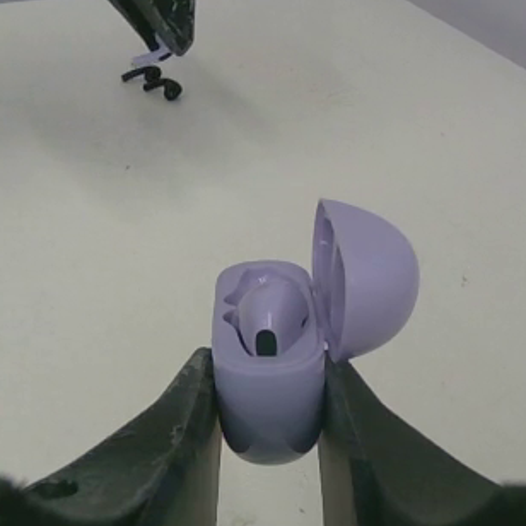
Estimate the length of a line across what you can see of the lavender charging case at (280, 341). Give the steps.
Real size ≈ 4.7 cm
Endpoints: (220, 421), (376, 215)
Apparent size = √((376 - 220)² + (421 - 215)²) = 258 px
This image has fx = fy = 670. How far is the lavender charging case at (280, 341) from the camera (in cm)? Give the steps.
Depth = focal length × real size / apparent size = 670 × 4.7 / 258 = 12.2 cm
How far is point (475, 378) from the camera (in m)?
0.359
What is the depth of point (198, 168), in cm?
46.7
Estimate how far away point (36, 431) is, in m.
0.301
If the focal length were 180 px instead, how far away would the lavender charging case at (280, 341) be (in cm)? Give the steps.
Depth = focal length × real size / apparent size = 180 × 4.7 / 258 = 3.3 cm
